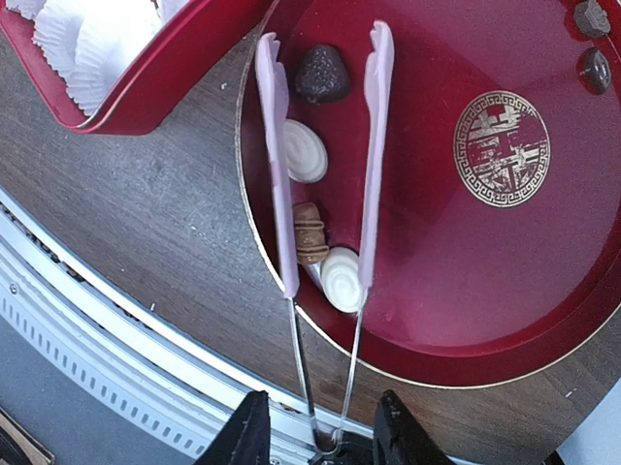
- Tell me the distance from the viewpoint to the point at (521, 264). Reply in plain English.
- The camera sees the point at (521, 264) at a depth of 0.188 meters.
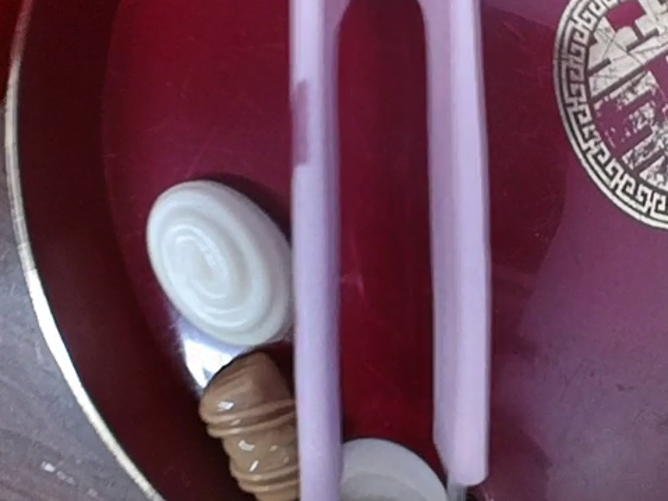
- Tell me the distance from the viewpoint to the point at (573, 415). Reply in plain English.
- The camera sees the point at (573, 415) at a depth of 0.100 meters.
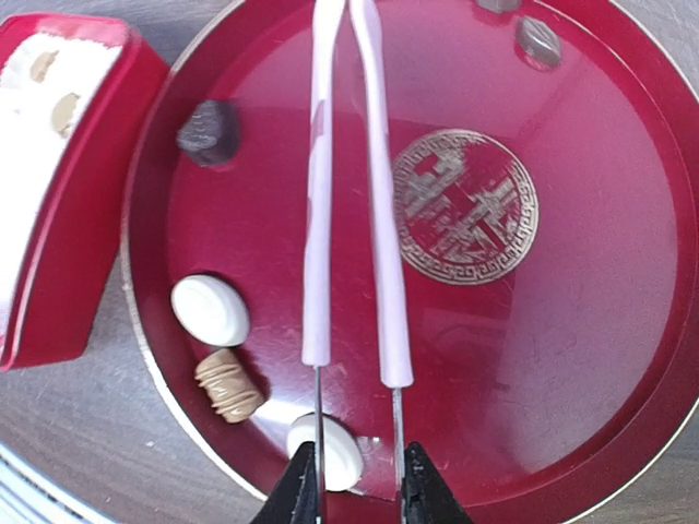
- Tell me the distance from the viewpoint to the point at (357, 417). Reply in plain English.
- The camera sees the point at (357, 417) at a depth of 0.150 meters.
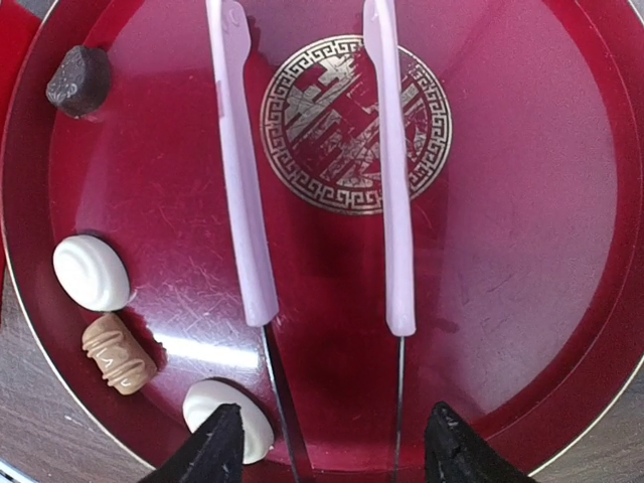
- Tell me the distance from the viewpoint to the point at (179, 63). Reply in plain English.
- The camera sees the point at (179, 63) at a depth of 0.117 meters.
